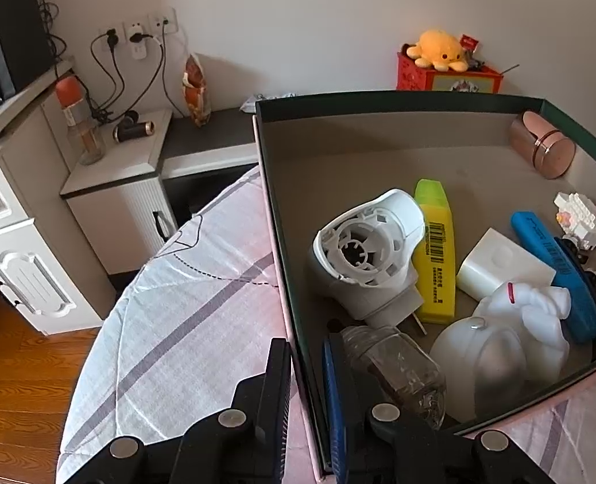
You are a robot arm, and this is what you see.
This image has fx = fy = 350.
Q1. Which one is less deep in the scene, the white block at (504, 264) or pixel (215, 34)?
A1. the white block at (504, 264)

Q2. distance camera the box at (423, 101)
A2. 25.8 centimeters

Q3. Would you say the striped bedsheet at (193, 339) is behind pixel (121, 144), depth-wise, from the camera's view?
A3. no

